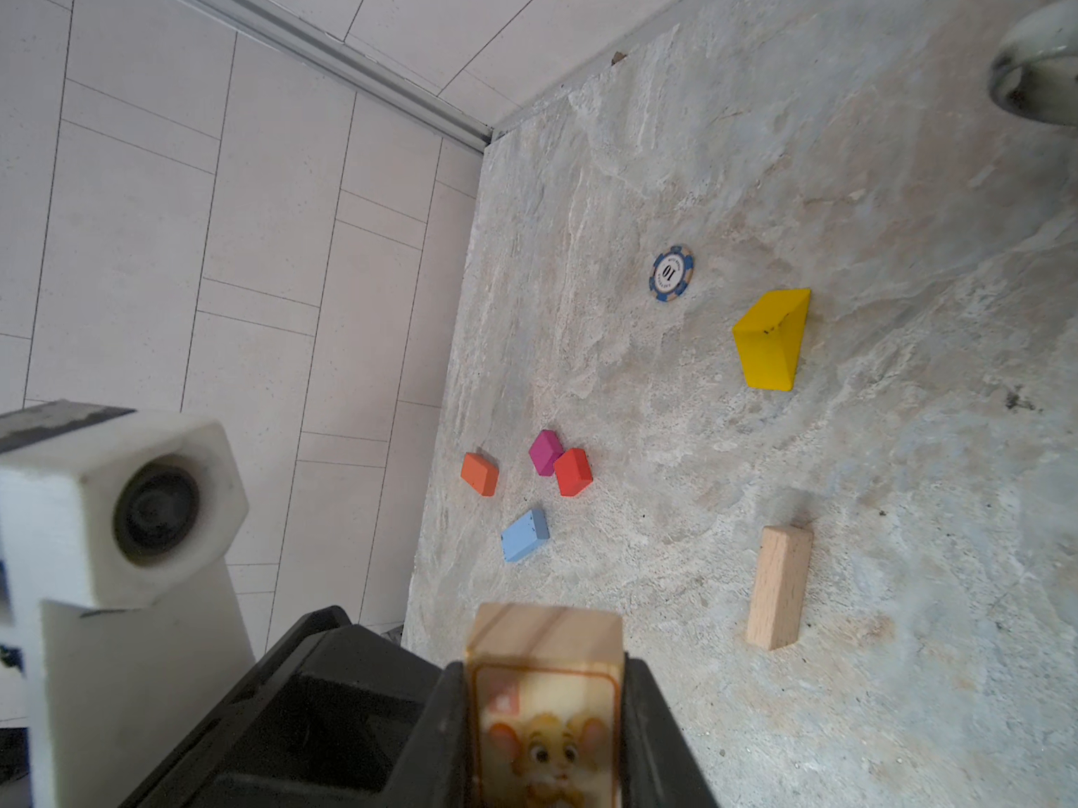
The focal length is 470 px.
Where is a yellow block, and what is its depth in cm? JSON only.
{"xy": [771, 341], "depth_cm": 27.3}
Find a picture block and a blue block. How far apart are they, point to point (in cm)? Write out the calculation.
Picture block: pixel (546, 701), depth ≈ 8.2 cm
Blue block: pixel (524, 535), depth ≈ 45.9 cm
Gap in the image plane ≈ 6.5 cm
Depth gap = 45.9 − 8.2 = 37.7 cm
Straight-line distance = √(gap in the image plane² + depth gap²) = √(6.5² + 37.7²) = 38.3 cm
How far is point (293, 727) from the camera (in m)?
0.122
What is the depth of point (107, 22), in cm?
49.2
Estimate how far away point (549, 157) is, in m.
0.534
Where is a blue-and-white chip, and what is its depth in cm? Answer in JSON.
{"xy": [670, 274], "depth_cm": 36.7}
